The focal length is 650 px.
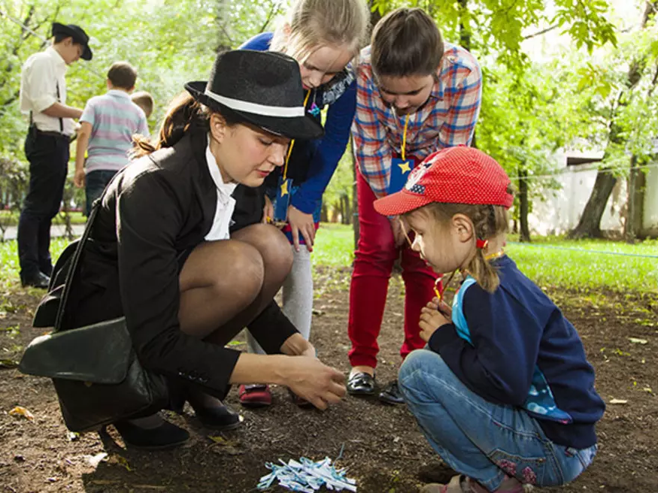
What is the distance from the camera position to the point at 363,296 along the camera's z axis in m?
2.98

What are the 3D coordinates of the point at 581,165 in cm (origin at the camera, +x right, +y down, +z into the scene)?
(859, -275, 2244)

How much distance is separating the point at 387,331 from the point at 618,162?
15.8 meters

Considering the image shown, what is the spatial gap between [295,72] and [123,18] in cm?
1874

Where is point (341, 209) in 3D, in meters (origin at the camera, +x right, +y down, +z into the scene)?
(0.81, -2.56, 44.59)

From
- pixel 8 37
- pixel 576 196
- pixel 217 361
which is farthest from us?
pixel 576 196

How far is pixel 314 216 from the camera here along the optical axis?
2969mm

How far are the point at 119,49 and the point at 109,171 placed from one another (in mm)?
13413

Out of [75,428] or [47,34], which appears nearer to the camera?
[75,428]

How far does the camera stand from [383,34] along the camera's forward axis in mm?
2451

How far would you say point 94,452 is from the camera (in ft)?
6.87

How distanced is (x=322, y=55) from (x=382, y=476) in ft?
4.73

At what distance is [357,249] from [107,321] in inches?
60.9

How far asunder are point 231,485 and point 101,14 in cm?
2046

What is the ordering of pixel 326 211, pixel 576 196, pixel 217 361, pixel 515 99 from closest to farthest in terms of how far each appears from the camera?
pixel 217 361 < pixel 515 99 < pixel 576 196 < pixel 326 211

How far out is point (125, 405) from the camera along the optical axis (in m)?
1.87

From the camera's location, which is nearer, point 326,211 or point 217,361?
point 217,361

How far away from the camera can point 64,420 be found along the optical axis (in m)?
2.12

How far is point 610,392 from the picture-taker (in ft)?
10.0

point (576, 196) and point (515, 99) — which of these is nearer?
point (515, 99)

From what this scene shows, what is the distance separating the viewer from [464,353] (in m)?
1.77

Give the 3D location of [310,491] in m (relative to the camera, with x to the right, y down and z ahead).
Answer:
(-0.06, 0.72, 1.90)

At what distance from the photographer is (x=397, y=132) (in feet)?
9.53
